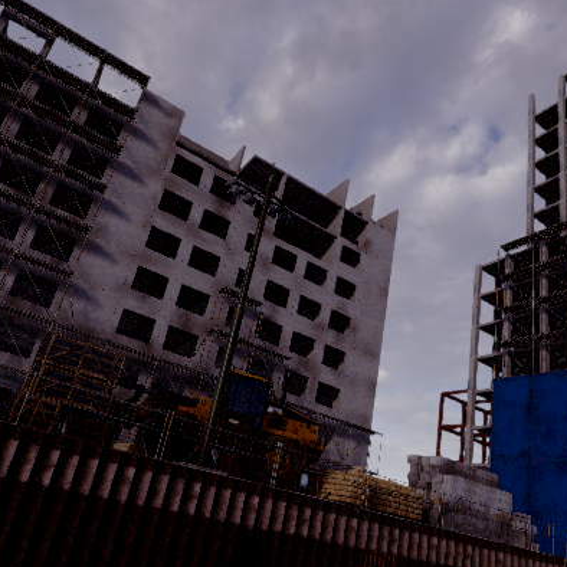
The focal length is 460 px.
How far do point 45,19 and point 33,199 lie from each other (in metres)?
15.7

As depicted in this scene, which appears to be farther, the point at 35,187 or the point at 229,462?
the point at 35,187

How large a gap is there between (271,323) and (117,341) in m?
15.8

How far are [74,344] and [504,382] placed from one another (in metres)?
44.5

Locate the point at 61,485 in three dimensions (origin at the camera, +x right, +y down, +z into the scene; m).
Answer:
(-5.66, 5.15, 10.96)

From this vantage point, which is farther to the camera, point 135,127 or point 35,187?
point 135,127

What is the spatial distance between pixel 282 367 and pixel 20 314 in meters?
22.7

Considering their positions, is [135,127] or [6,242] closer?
[6,242]

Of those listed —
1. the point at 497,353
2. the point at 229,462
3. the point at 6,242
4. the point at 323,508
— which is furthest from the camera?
the point at 497,353

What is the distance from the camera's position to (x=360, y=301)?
5138cm

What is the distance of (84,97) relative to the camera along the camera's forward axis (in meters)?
40.7

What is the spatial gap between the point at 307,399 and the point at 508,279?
1071 inches

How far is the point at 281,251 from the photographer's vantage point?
49252mm

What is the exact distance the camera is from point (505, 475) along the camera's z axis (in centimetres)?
4201

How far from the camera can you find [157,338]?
37.7 meters

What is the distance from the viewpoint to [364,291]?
171ft

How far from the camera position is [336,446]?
4405 cm

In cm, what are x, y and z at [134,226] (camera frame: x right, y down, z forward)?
(-1288, -469, 3961)

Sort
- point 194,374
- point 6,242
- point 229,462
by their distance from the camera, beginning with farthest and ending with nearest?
1. point 194,374
2. point 6,242
3. point 229,462

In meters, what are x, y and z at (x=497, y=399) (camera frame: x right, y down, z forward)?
(21.30, 11.82, 46.23)

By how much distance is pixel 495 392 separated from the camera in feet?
153

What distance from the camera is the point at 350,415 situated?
46110 mm

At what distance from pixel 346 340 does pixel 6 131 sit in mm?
35456
